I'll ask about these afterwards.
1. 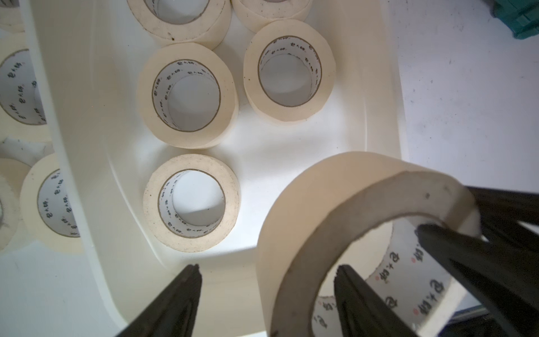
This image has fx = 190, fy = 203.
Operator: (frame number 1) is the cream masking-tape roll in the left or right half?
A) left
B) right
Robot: A)
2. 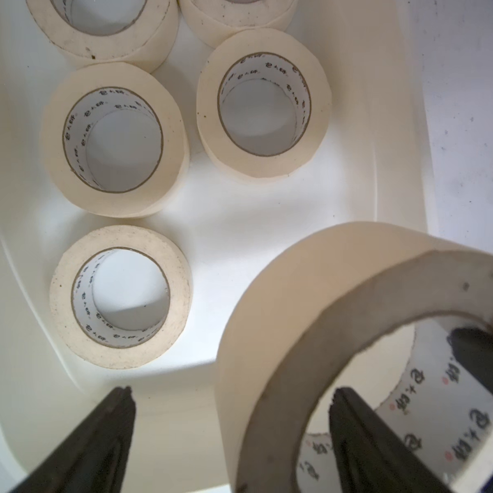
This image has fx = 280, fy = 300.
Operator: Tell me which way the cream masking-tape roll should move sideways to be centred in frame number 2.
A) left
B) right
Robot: B)
